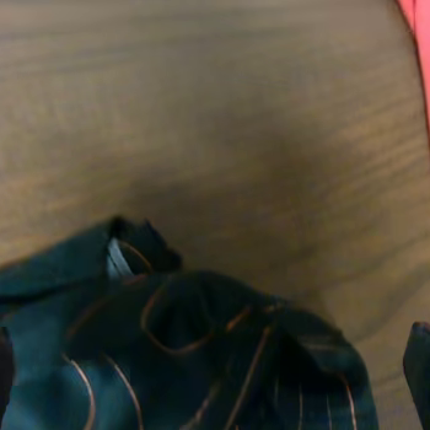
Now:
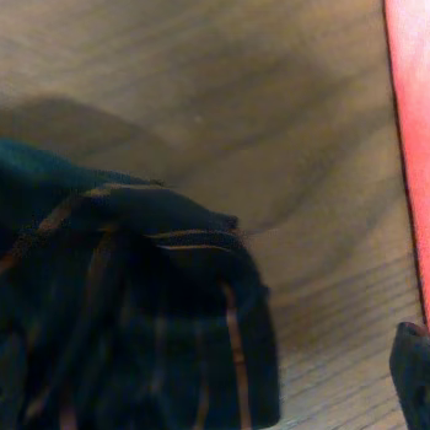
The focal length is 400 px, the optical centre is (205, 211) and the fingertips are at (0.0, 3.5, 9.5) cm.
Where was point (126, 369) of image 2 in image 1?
[273, 425]
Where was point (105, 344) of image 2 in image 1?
[263, 408]
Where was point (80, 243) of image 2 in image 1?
[251, 338]
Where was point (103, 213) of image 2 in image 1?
[267, 320]
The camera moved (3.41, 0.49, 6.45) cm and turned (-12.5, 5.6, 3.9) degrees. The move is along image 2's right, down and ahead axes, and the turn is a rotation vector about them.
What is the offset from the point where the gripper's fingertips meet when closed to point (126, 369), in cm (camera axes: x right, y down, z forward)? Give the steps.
In image 1: (273, 425)
Lens distortion: small
Corrected for the turn = (273, 425) rotated by (12.5, -5.6, -3.9) degrees = (239, 318)
Shift in x = 239 - 126 = 113 px
Pixels from centre = 239 - 205 = 34 px
Depth = (focal length * move right - pixels from centre * move ahead) / shift = (400 * 3.41 - 34 * 6.45) / 113 = (1364 - 219.3) / 113 = 1144.7 / 113 = 10.1 cm
Right of the camera = (x - centre x) * depth / focal length = (126 - 205) * 10.1 / 400 = -2.0 cm
Down from the camera = (y - centre y) * depth / focal length = (369 - 211) * 10.1 / 400 = 4.0 cm
Offset = (right, down, depth) - fingertips = (-2.0, 4.0, 10.1) - (0.0, 3.5, 9.5) = (-2.0, 0.5, 0.6) cm
Between the fingers? yes
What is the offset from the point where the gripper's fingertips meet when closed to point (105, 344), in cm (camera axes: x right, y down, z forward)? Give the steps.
In image 1: (263, 408)
Lens distortion: small
Corrected for the turn = (263, 408) rotated by (12.5, -5.6, -3.9) degrees = (230, 305)
Shift in x = 230 - 105 = 125 px
Pixels from centre = 230 - 205 = 25 px
Depth = (focal length * move right - pixels from centre * move ahead) / shift = (400 * 3.41 - 25 * 6.45) / 125 = (1364 - 161.25) / 125 = 1202.75 / 125 = 9.6 cm
Right of the camera = (x - centre x) * depth / focal length = (105 - 205) * 9.6 / 400 = -2.4 cm
Down from the camera = (y - centre y) * depth / focal length = (344 - 211) * 9.6 / 400 = 3.2 cm
Offset = (right, down, depth) - fingertips = (-2.4, 3.2, 9.6) - (0.0, 3.5, 9.5) = (-2.4, -0.3, 0.1) cm
Between the fingers? maybe
